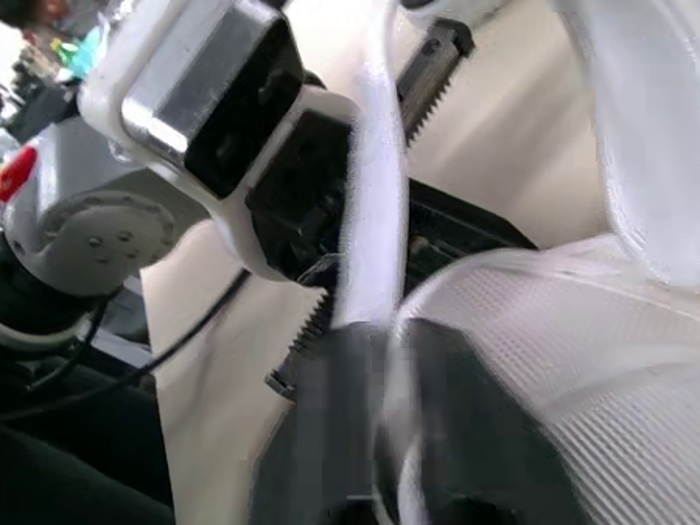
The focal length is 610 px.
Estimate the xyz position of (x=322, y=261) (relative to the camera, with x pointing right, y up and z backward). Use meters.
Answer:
(-0.007, 0.000, -0.171)

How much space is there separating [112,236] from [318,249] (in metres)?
0.110

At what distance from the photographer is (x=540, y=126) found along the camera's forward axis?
0.858 feet

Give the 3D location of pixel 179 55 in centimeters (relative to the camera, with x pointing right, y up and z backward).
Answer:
(-3.7, 4.5, -13.3)

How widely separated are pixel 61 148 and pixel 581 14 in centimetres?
19.4

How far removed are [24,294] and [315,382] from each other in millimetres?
231

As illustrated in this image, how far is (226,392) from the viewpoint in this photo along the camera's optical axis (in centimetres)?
31.3

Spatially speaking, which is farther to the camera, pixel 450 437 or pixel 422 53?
pixel 422 53

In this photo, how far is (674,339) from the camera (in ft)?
0.338

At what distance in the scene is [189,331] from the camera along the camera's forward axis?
1.215ft

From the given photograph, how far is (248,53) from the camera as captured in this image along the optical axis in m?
0.132

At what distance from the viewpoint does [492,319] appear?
0.121 m

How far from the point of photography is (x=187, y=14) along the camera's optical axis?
5.26 inches

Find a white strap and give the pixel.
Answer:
[371,207]

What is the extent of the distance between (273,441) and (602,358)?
0.059 m

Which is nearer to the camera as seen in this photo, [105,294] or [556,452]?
[556,452]

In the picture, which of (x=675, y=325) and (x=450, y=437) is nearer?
(x=450, y=437)

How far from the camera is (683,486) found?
0.080 metres
